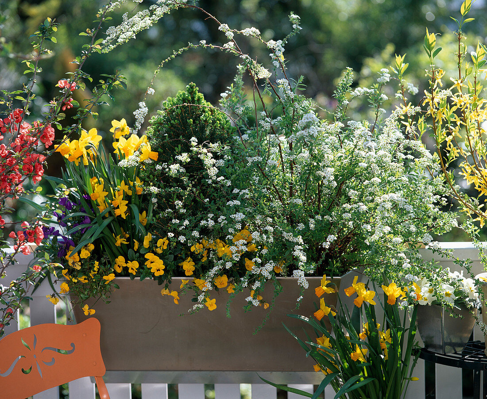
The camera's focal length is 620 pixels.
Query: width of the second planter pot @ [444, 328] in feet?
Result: 0.5ft
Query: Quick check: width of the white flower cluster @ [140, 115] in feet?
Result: 0.1ft
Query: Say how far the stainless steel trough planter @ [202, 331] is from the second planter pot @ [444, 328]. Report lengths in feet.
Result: 2.3ft
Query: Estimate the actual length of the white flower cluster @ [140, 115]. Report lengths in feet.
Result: 0.3ft
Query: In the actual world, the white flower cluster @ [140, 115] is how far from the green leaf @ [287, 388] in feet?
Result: 2.9ft
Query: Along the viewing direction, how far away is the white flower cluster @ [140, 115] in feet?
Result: 5.8ft
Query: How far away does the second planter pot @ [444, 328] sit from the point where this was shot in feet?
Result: 5.8ft
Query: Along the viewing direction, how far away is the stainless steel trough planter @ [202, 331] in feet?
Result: 5.9ft
